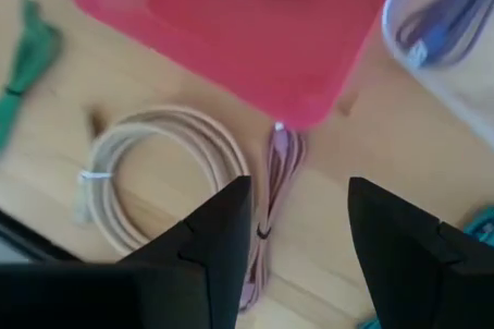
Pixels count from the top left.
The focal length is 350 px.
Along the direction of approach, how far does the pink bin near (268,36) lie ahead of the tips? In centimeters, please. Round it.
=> roughly 17 cm
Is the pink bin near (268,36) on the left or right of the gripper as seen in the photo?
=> left
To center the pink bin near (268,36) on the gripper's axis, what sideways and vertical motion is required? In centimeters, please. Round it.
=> 1 cm to the left / 3 cm up
